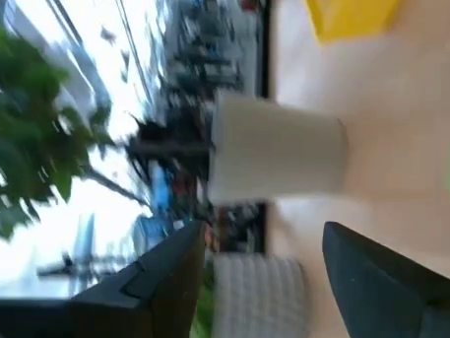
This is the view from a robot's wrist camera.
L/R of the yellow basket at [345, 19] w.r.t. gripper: Right
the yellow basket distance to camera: 265 mm
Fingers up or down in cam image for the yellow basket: Up
